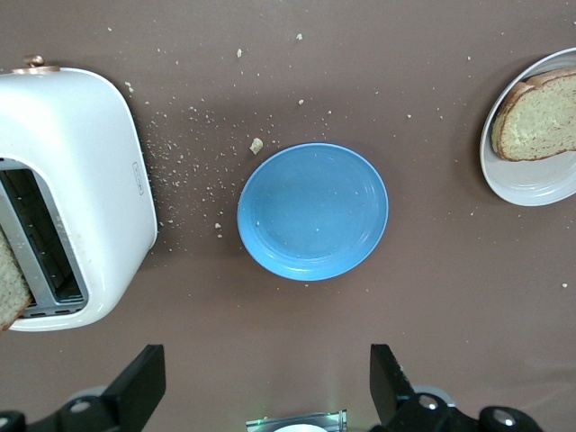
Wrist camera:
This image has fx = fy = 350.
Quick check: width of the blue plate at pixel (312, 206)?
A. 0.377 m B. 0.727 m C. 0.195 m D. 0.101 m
C
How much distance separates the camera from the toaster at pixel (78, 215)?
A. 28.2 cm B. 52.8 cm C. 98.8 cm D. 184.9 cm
A
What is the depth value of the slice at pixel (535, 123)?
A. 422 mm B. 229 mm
A
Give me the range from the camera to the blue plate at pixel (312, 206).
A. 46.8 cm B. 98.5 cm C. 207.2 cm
A
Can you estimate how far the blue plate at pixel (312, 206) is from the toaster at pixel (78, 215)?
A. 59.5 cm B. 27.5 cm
B
